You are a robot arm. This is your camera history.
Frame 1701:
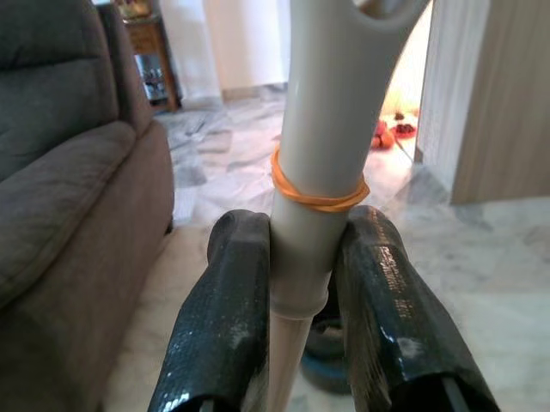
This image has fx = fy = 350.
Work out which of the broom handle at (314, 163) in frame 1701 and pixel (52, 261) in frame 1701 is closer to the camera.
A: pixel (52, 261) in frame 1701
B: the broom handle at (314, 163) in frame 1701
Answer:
B
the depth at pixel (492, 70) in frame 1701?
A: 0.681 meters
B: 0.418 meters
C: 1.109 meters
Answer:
C
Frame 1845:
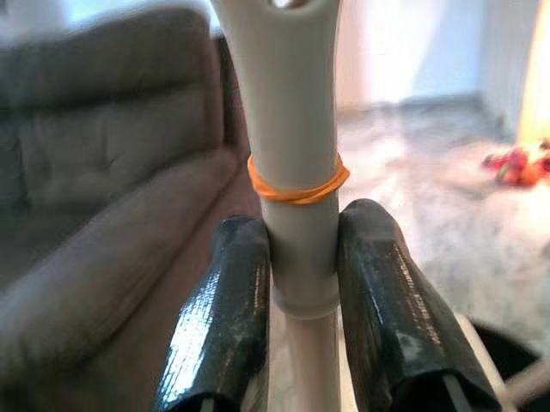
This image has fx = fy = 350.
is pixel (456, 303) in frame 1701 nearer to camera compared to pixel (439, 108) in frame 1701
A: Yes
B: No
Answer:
A
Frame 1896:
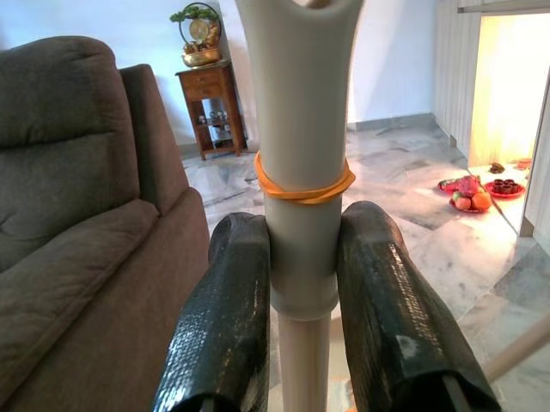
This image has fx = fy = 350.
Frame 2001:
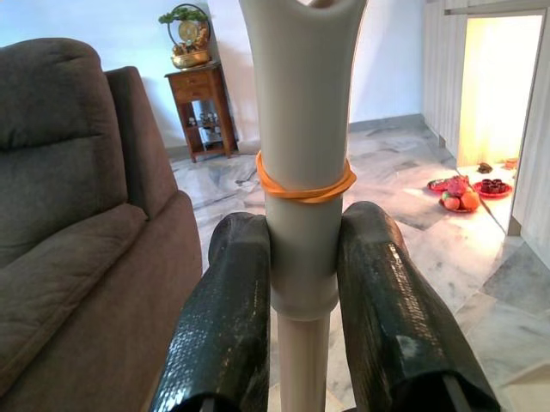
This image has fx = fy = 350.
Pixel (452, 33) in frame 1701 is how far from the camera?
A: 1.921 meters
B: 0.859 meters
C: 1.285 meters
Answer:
C
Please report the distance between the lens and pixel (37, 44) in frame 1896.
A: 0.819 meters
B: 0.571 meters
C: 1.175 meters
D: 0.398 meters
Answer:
A
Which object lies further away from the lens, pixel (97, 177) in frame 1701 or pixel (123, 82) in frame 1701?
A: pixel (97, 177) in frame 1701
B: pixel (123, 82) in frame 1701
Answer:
B
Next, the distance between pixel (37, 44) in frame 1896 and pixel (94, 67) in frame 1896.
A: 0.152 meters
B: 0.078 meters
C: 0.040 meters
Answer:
A
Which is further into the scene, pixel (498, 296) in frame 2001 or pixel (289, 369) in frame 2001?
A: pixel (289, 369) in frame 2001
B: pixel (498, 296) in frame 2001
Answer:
B
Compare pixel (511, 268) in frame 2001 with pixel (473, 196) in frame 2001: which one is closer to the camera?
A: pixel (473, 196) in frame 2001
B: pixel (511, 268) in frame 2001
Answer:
B
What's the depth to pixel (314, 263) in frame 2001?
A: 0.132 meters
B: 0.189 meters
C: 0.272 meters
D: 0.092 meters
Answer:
D
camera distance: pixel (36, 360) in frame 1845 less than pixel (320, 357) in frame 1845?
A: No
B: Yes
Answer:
A
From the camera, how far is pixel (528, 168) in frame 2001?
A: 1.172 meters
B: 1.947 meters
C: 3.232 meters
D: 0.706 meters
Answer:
A
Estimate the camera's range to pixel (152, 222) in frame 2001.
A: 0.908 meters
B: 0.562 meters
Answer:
A
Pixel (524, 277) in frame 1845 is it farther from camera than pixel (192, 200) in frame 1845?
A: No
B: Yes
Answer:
B
